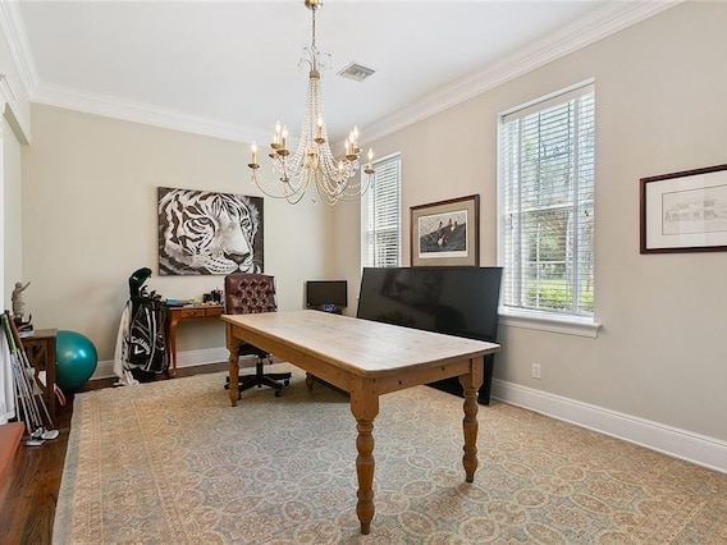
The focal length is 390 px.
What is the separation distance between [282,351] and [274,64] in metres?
2.49

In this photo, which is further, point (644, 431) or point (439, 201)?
point (439, 201)

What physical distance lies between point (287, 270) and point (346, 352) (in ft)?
11.7

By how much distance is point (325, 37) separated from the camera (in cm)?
297

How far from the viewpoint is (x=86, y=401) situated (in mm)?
3246

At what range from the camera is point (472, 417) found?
7.01 feet

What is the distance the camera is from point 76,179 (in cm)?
389

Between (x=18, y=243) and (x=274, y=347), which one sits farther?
(x=18, y=243)

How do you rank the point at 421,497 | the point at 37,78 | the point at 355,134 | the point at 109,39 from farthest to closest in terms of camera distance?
1. the point at 37,78
2. the point at 109,39
3. the point at 355,134
4. the point at 421,497

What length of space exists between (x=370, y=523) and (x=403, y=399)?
1703 millimetres

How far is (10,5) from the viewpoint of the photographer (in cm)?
249

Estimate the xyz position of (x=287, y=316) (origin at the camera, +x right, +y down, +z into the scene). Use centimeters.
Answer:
(-65, 37, 328)

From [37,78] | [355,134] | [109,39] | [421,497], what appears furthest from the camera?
[37,78]

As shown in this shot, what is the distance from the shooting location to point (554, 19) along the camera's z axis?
2.85 meters

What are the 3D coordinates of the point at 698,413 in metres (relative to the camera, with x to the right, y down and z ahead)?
(1.97, 0.84, 2.41)

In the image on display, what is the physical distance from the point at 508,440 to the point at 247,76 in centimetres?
367

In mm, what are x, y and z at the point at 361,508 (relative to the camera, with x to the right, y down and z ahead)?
(-12, 1038, 1721)

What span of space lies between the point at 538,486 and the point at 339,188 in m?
2.34

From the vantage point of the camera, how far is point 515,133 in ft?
11.3

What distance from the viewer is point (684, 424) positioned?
246 centimetres

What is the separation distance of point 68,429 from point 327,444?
189 centimetres

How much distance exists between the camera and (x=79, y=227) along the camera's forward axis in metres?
3.91

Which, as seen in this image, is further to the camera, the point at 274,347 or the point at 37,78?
the point at 37,78
